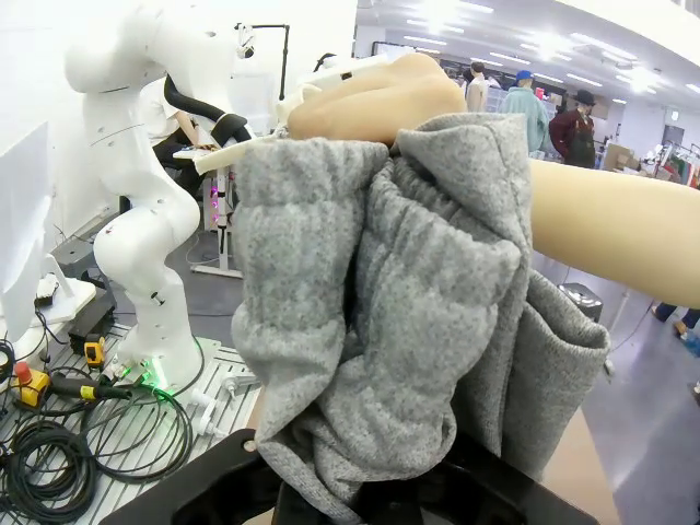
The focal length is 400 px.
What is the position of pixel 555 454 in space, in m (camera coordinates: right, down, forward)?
(0.335, 0.298, 0.545)

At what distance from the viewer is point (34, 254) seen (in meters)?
0.689

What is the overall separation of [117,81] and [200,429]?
645mm

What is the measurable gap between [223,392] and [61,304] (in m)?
0.518

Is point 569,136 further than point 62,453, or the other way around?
point 569,136

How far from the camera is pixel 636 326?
2537mm

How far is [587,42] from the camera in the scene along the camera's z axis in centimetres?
405.6

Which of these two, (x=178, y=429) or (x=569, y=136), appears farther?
(x=569, y=136)

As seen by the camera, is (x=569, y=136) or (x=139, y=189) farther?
(x=569, y=136)

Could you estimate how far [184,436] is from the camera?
0.664m

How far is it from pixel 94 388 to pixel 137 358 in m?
0.118

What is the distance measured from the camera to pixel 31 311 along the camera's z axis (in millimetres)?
652

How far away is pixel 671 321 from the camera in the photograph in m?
2.631

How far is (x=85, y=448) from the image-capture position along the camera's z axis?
0.560 metres

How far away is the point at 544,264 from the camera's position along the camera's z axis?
344.8 centimetres

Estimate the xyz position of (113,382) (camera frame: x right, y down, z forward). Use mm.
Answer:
(-488, 224, 690)

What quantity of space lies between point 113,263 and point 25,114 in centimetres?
231.1
